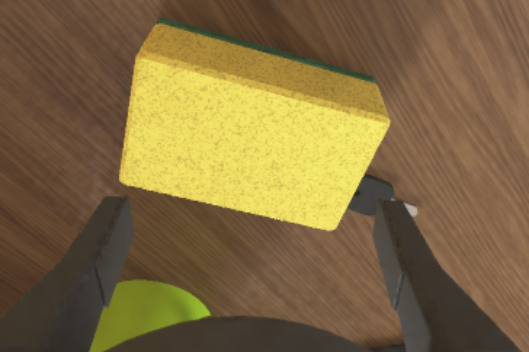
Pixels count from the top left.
The horizontal and vertical correction to target the sponge is 0.003 metres left and 0.009 metres up.
From the hand's current position, the key at pixel column 371, row 194 is to the right.
To reach point column 311, row 314, the hand has to go right.
The gripper is lined up with point column 442, row 98 once it moves 0.087 metres right and 0.003 metres up.
The remaining forward travel before the fingers are even with the sponge is 0.045 metres.
Judging by the wrist camera, the tool tip reaches alignment with point column 311, row 314 by moving down.
